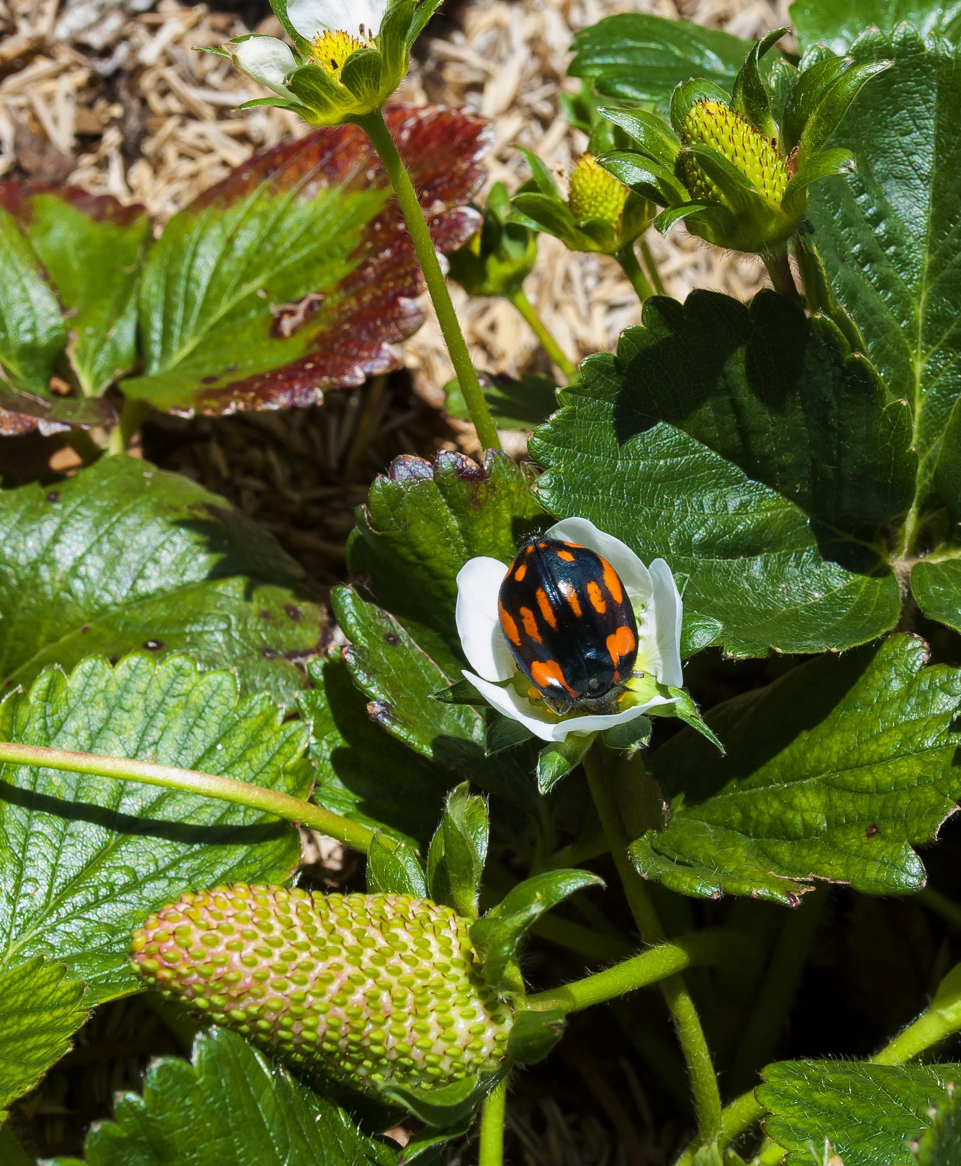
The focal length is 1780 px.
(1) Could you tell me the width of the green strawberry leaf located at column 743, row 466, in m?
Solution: 0.039 meters
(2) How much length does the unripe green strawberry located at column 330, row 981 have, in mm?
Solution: 33 millimeters
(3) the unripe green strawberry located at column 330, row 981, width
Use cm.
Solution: 1.5 centimeters
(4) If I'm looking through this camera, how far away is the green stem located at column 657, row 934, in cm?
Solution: 17.6 centimeters
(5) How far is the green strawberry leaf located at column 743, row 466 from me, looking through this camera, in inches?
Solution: 7.1 inches
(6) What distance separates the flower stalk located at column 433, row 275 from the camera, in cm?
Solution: 17.4 centimeters
